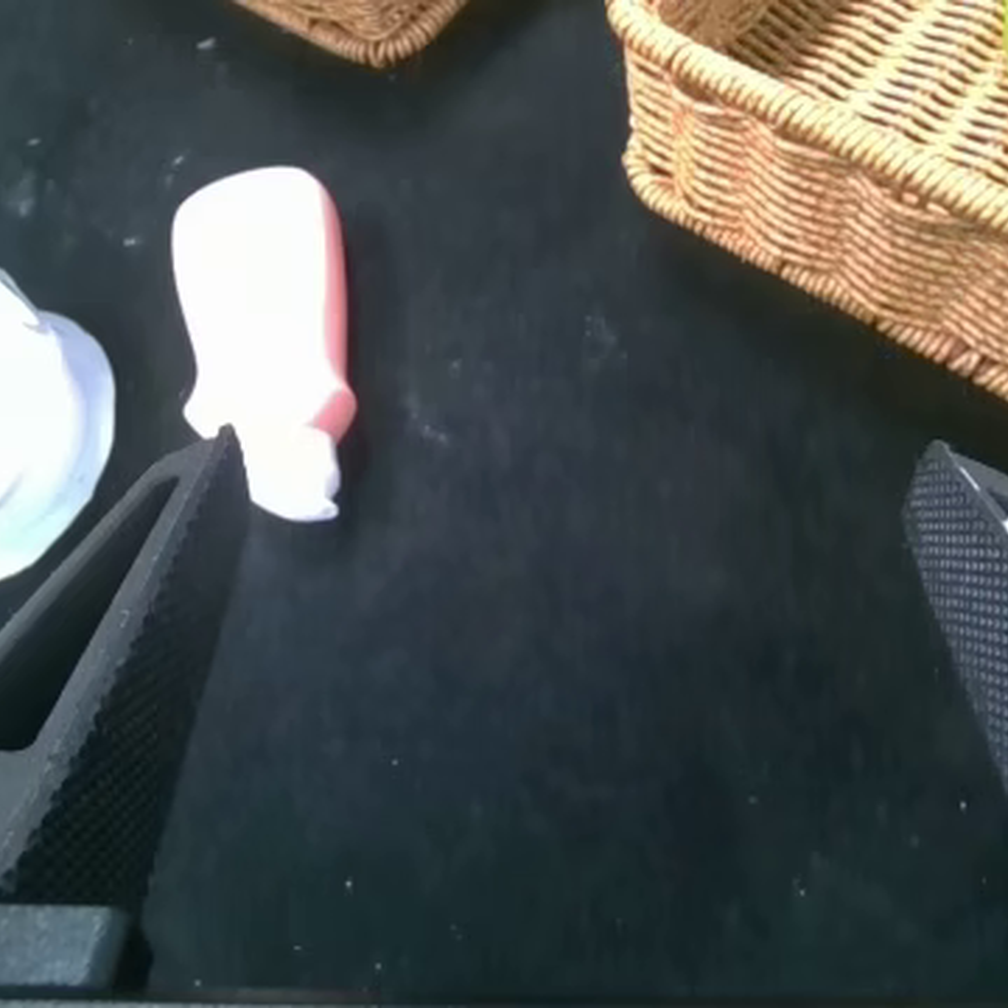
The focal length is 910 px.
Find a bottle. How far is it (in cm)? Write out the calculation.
Pixel: (256, 225)
Endpoints: (195, 351), (346, 340)
Apparent span = sqrt((346 - 195)^2 + (351 - 340)^2) = 151 px
Actual span: about 4.8 cm
Depth = focal length * actual span / apparent span = 910 * 4.8 / 151 = 28.9 cm
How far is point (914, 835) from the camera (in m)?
0.219
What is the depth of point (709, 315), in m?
0.277
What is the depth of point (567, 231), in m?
0.298
